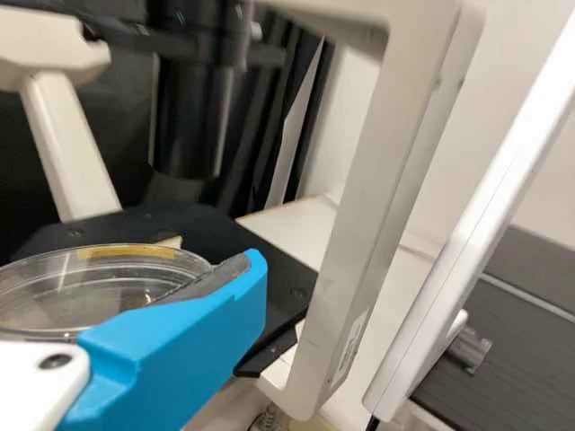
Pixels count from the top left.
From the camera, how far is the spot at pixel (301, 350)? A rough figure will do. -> About 22cm.
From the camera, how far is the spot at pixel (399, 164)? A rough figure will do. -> About 16cm.
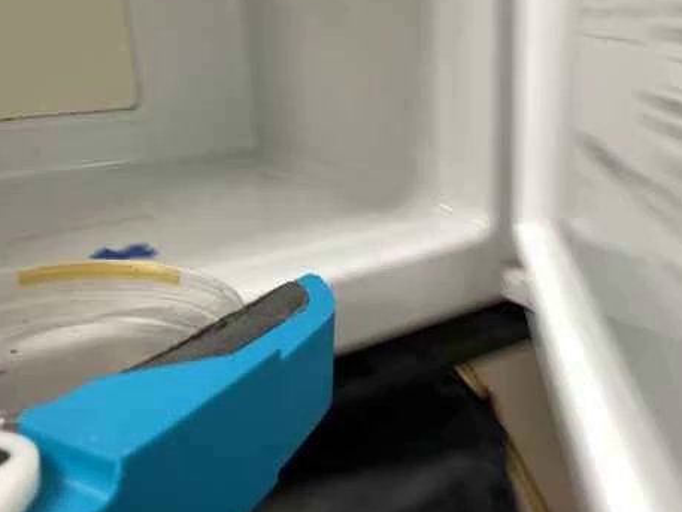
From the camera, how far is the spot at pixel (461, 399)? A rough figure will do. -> About 31cm.
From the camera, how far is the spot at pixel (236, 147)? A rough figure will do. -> About 46cm.
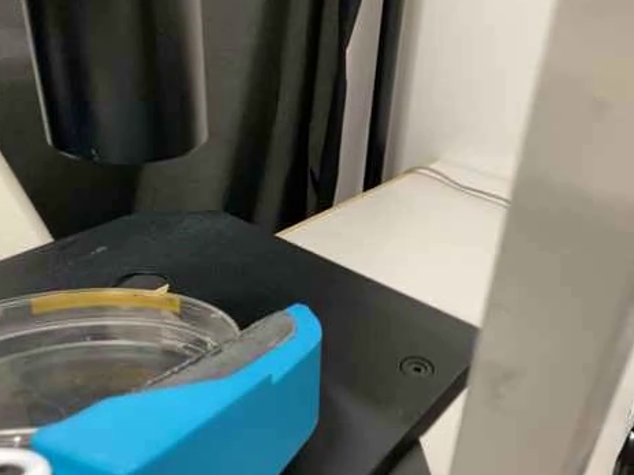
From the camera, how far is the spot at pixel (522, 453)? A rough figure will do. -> About 12cm.
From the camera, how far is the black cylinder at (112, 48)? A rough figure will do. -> About 15cm.
